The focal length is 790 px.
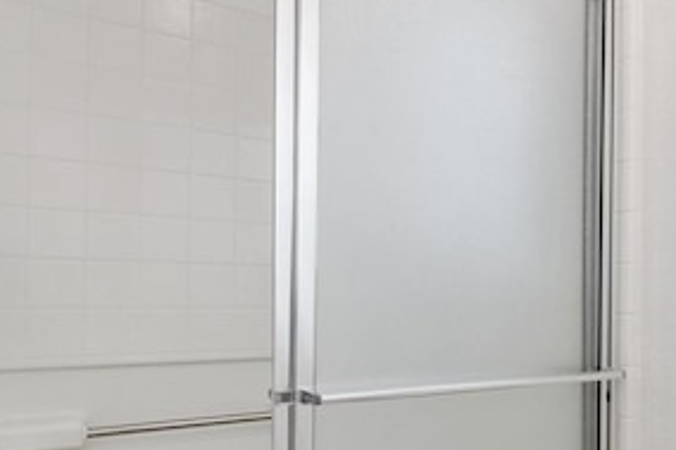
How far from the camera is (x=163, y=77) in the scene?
7.70 ft

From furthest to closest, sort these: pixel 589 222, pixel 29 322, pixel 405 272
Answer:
pixel 29 322, pixel 589 222, pixel 405 272

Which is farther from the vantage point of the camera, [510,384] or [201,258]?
[201,258]

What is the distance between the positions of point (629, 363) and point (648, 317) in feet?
0.34

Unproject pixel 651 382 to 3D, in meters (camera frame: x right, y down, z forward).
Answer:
(0.64, 0.32, 1.52)

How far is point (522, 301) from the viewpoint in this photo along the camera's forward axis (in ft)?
4.84

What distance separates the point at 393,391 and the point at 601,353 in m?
0.53

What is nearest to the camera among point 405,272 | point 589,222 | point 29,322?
point 405,272

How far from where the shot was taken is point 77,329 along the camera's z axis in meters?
2.16

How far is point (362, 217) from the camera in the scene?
1292mm

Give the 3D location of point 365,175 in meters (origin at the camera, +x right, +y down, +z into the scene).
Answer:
(0.05, -0.08, 1.30)

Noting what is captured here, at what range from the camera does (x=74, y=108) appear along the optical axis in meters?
2.22

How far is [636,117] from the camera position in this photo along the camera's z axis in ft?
5.24

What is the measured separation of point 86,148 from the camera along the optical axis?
2223 mm

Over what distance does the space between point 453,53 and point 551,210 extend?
1.19ft

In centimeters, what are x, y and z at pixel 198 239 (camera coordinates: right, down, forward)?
(-38, 5, 235)

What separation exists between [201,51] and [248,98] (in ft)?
0.59

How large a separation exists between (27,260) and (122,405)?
439 mm

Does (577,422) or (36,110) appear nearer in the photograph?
(577,422)

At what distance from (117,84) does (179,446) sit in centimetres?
99

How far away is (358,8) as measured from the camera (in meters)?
1.32

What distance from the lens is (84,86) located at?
2237 millimetres

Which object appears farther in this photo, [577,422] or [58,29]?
[58,29]
